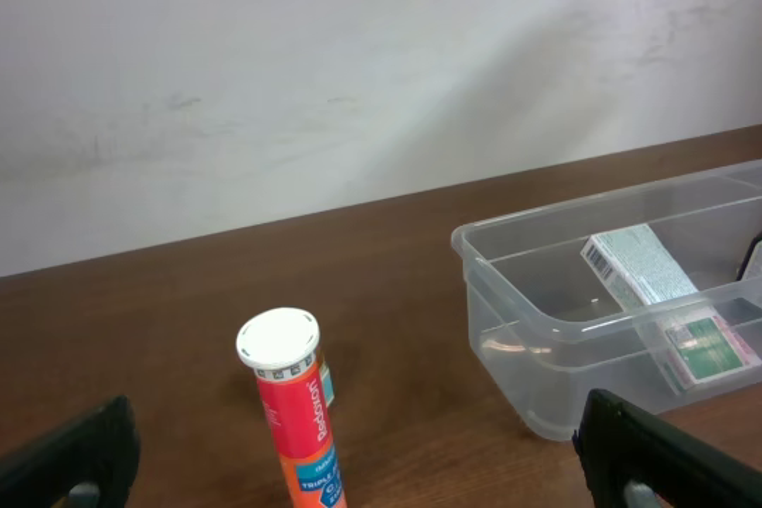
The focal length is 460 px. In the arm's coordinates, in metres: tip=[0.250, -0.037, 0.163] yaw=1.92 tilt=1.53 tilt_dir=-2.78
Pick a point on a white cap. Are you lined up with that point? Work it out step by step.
White cap: at (278, 337)
Spot straight below the gripper: below the image
Offset right in the image ≈ -0.037 m
Offset up in the image ≈ 0.077 m
Image right, in the arm's axes = (cos(yaw), sin(yaw)) = (cos(1.92), sin(1.92)) = (-0.342, 0.940)
Image up, in the arm's axes = (-sin(yaw), cos(yaw)) = (-0.940, -0.342)
Move = offset right × image right + offset up × image up = -0.037 × (-0.342, 0.940) + 0.077 × (-0.940, -0.342) = (-0.060, -0.061) m
Target = tip + move = (0.250, -0.037) + (-0.060, -0.061) = (0.190, -0.098) m
Distance to move = √((-0.060)² + (-0.061)²) = 0.086 m
Lined up (within 0.02 m)? 0.086 ≥ 0.02, so no
